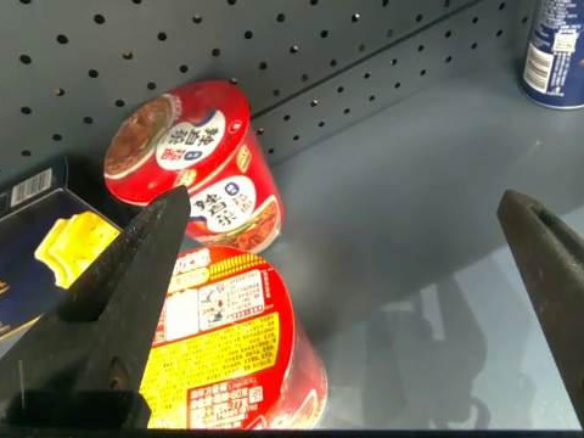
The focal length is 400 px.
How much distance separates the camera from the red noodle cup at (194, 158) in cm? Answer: about 23.1 centimetres
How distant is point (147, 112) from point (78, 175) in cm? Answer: about 6.5 centimetres
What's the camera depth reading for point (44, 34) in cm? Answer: about 23.0 centimetres
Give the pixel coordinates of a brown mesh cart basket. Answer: not in view
